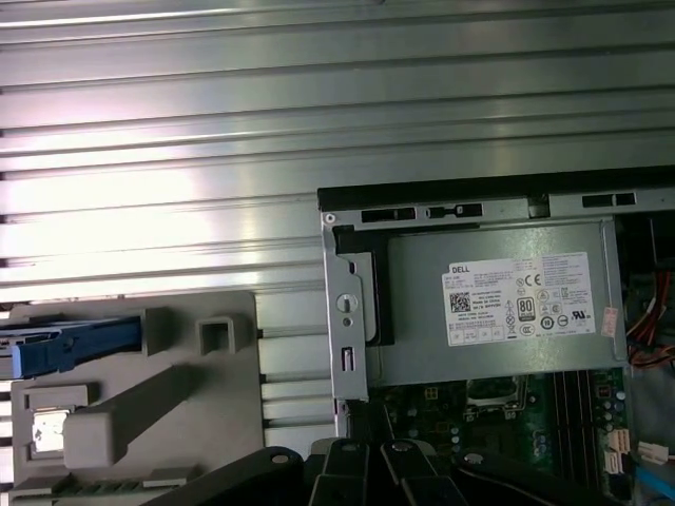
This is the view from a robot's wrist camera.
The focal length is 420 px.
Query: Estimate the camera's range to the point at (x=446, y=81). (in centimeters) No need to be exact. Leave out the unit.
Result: 38
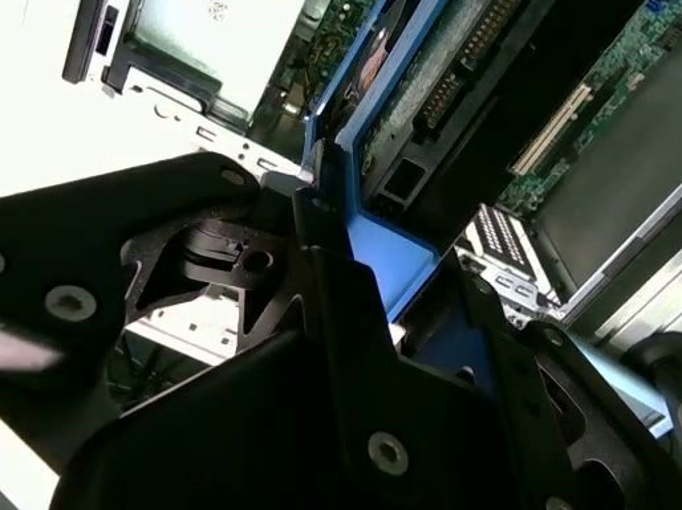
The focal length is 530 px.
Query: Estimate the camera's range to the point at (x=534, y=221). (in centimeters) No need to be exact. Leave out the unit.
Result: 47
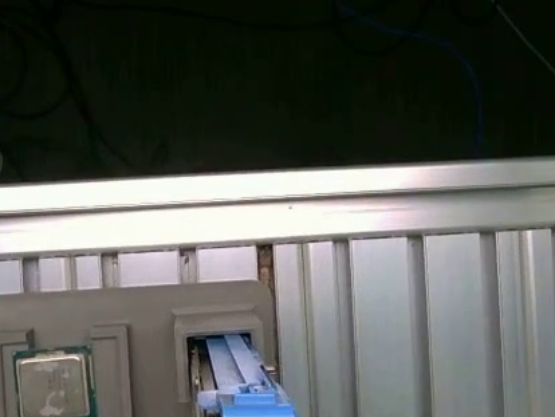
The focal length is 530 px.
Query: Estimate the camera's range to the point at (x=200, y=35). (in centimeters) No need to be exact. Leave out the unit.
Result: 110
